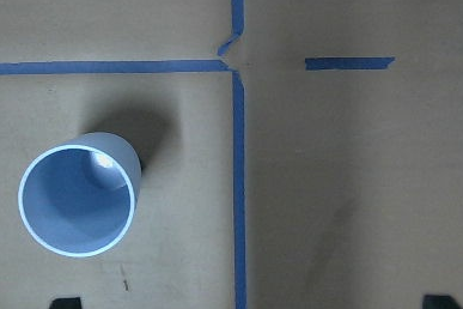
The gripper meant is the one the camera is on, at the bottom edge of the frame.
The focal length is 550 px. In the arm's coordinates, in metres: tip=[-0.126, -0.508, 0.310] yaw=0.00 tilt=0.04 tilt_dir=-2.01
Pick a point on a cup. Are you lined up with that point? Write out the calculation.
Cup: at (78, 193)
Going straight down, the gripper lands at: (233, 118)
Gap right in the image: about -0.131 m
Gap up in the image: about -0.059 m
Image right, in the arm's axes = (cos(yaw), sin(yaw)) = (cos(0.00), sin(0.00)) = (1.000, 0.000)
Image up, in the arm's axes = (-sin(yaw), cos(yaw)) = (0.000, 1.000)
Move = gap right * image right + gap up * image up = -0.131 * (1.000, 0.000) + (-0.059) * (0.000, 1.000) = (-0.131, -0.059) m
Target = tip + move = (-0.126, -0.508) + (-0.131, -0.059) = (-0.257, -0.567) m
Length of the move = sqrt((-0.131)^2 + (-0.059)^2) = 0.144 m
Lined up (within 0.02 m)? 0.144 >= 0.02, so no
